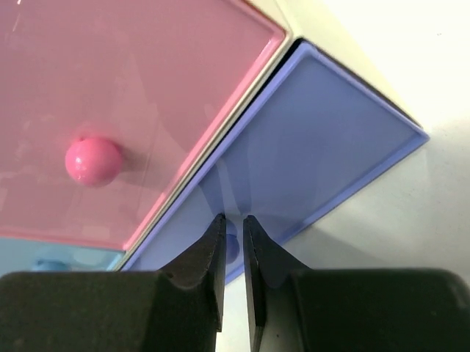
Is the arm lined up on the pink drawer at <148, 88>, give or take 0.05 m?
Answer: No.
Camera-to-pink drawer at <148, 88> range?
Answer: 0.092 m.
